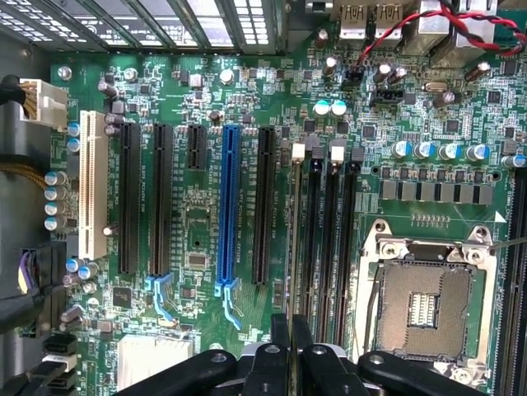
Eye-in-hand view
A grasp on the square metal processor socket at x=428, y=301 requires a jaw opening of about 50 mm.
The camera sees the square metal processor socket at x=428, y=301 at a depth of 188 mm.
